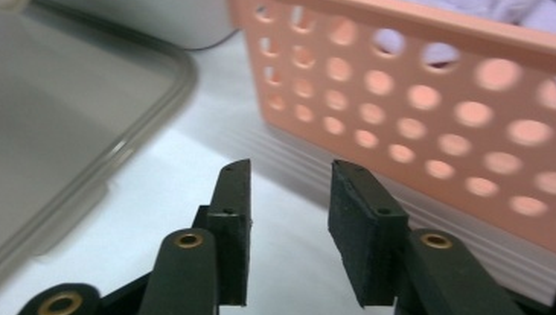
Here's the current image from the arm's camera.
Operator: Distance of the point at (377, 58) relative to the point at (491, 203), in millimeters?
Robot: 71mm
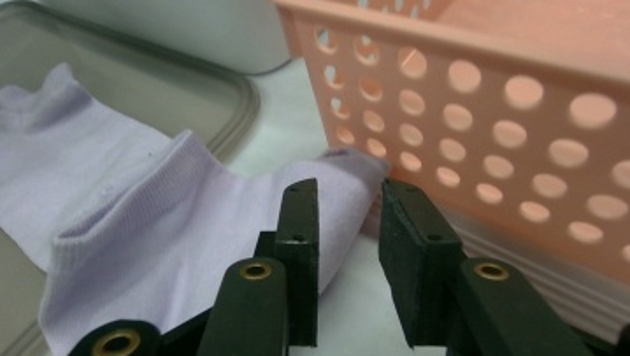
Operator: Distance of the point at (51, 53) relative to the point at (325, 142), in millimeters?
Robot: 238mm
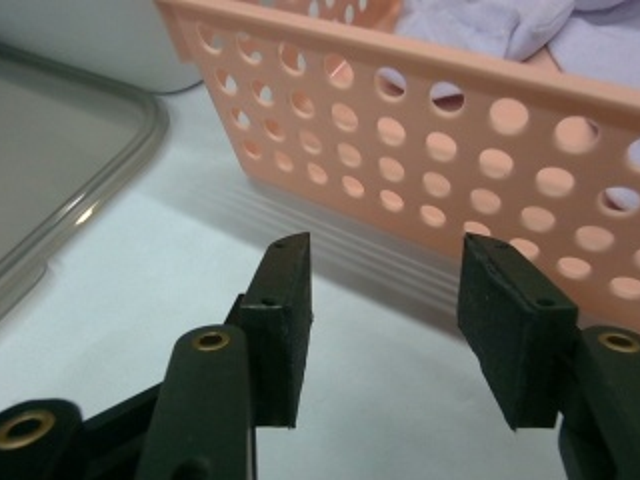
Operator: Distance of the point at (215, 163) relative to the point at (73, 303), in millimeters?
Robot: 81mm
